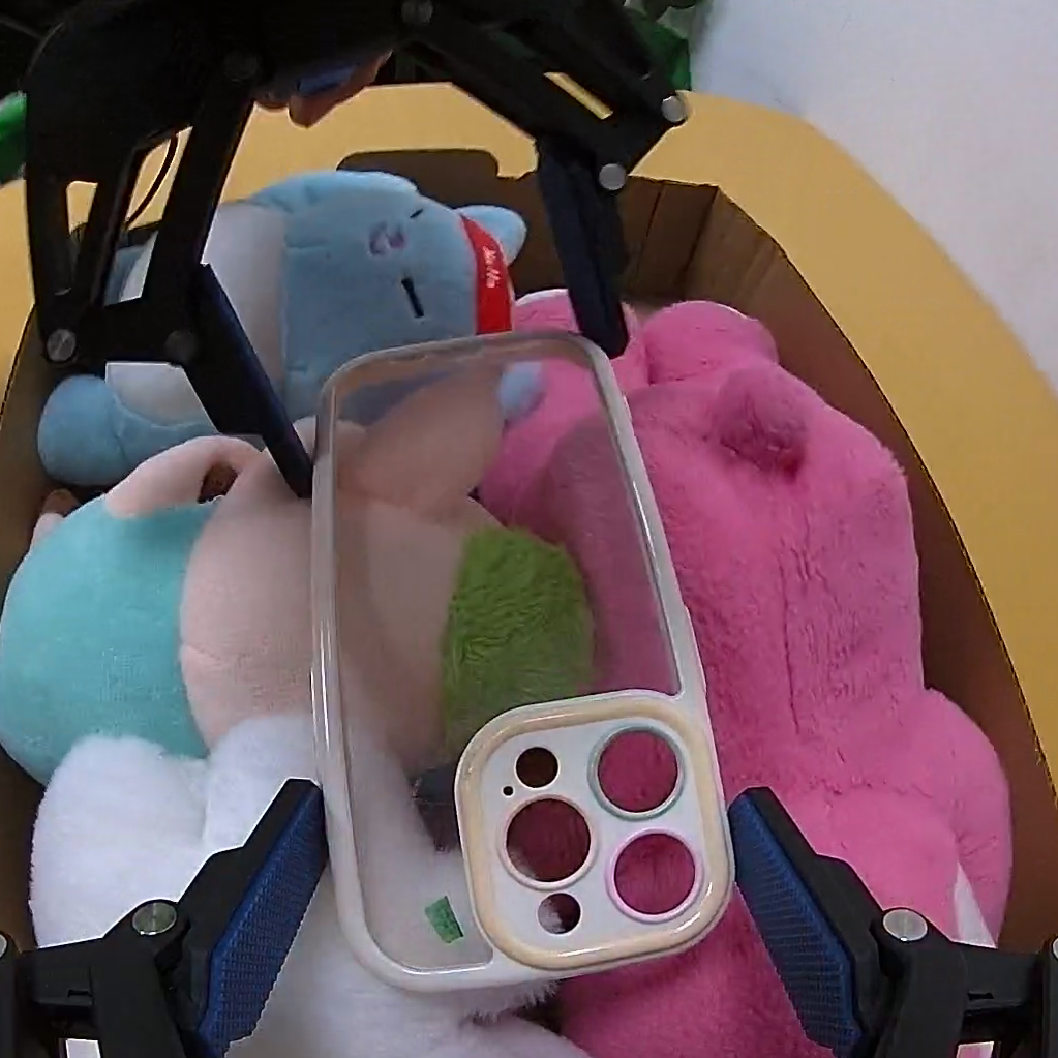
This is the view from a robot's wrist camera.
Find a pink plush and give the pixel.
805,632
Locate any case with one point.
514,653
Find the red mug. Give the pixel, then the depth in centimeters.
Can't see any red mug.
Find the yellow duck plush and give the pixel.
Not in frame.
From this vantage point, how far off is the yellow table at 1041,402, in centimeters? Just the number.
43.4
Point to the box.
752,238
